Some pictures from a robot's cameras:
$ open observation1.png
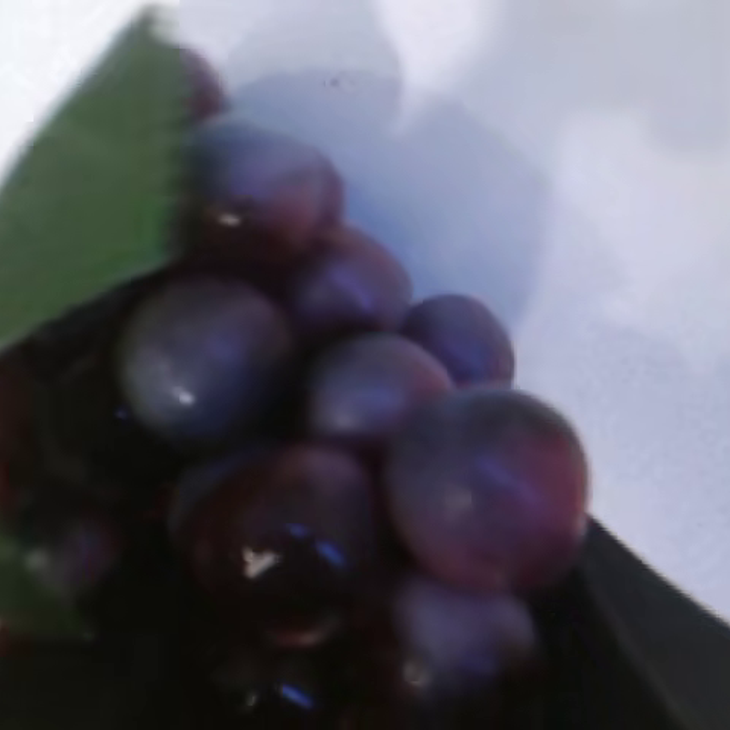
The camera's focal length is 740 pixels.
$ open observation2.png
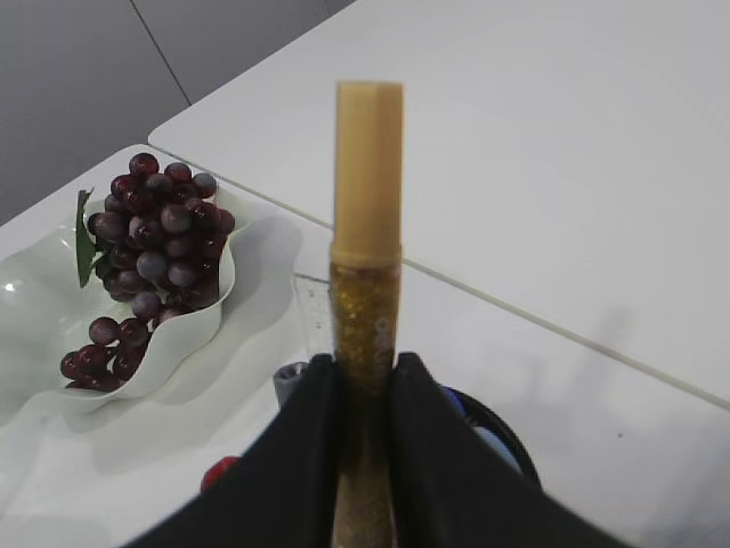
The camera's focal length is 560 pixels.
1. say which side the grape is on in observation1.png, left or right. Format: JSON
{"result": "right"}
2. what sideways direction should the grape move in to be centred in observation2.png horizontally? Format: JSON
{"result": "right"}
